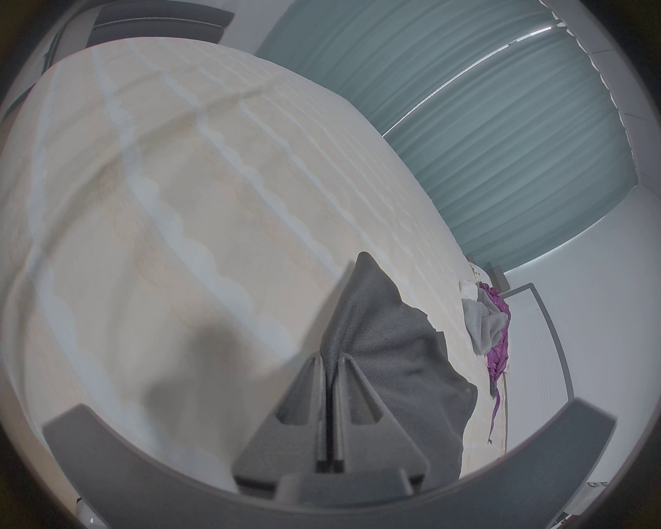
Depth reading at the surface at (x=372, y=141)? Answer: About 23 in.
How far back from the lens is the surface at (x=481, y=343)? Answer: About 14 in.
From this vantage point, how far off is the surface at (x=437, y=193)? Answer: About 51 in.
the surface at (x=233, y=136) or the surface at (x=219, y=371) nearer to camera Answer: The surface at (x=219, y=371).
